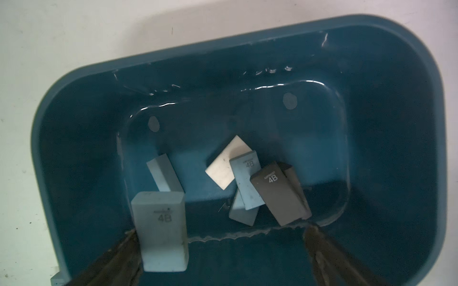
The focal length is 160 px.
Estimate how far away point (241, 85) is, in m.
0.146
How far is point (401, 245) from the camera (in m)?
0.116
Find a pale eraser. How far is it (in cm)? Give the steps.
Pixel: (245, 217)
Endpoints: (232, 203), (257, 212)
Size in the image = √((257 − 232)² + (212 − 203)²) = 27 px
Physical size ≈ 2.6 cm
Distance from the camera = focal length × physical size ÷ size in the image = 160 × 2.6 ÷ 27 = 15.4 cm
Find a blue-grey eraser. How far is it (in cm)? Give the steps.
Pixel: (245, 166)
Endpoints: (242, 154), (259, 206)
Size in the image = √((259 − 242)² + (206 − 154)²) = 55 px
Physical size ≈ 4.6 cm
Distance from the camera = focal length × physical size ÷ size in the image = 160 × 4.6 ÷ 55 = 13.4 cm
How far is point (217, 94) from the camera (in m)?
0.151
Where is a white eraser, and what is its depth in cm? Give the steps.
Pixel: (218, 170)
Endpoints: (214, 180), (246, 144)
Size in the image = √((246 − 214)² + (180 − 144)²) = 48 px
Physical size ≈ 4.4 cm
Distance from the camera = focal length × physical size ÷ size in the image = 160 × 4.4 ÷ 48 = 14.7 cm
